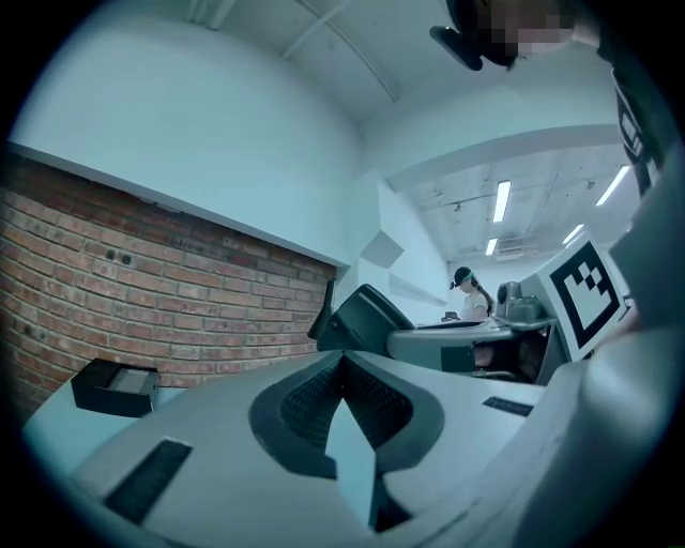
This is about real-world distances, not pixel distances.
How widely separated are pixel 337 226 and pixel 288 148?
521 mm

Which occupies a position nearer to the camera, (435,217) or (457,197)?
(457,197)

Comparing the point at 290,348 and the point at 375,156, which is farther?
the point at 375,156

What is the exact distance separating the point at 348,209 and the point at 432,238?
3293mm

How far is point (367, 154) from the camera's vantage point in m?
1.26

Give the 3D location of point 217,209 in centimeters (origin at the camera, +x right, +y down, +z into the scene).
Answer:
(-43.3, -21.9, 46.1)

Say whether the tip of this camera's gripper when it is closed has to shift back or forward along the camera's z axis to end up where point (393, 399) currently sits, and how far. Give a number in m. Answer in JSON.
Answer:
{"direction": "back", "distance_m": 0.053}

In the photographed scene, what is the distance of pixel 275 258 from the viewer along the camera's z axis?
766mm

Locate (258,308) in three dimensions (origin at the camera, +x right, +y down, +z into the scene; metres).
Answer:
(-0.375, 0.168, 0.671)

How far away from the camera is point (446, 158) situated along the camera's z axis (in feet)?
2.82

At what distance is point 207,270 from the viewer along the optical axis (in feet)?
1.72

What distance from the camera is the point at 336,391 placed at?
0.296 ft

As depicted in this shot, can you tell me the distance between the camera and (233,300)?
594 mm

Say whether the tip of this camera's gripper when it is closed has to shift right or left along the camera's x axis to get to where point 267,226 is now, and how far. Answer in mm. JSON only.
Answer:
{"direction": "left", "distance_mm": 311}

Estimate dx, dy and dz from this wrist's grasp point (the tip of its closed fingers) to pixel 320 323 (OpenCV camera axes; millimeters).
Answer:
(-89, 148, 491)

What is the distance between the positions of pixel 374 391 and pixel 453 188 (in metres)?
3.15

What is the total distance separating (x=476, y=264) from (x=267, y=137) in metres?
6.18

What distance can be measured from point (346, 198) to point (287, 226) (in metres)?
0.56

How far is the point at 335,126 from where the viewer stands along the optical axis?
3.521 feet

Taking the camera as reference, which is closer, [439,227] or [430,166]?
[430,166]

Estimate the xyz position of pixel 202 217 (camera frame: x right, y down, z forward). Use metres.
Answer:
(-0.522, -0.204, 0.479)

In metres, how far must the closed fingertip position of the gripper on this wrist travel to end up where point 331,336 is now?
0.07

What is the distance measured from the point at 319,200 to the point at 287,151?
31.9cm

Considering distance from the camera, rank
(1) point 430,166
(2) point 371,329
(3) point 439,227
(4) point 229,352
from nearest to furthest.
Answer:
(2) point 371,329
(4) point 229,352
(1) point 430,166
(3) point 439,227

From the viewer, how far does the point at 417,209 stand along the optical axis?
276.9cm

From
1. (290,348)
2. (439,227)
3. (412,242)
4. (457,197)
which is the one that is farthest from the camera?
(439,227)

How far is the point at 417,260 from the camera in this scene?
222.2cm
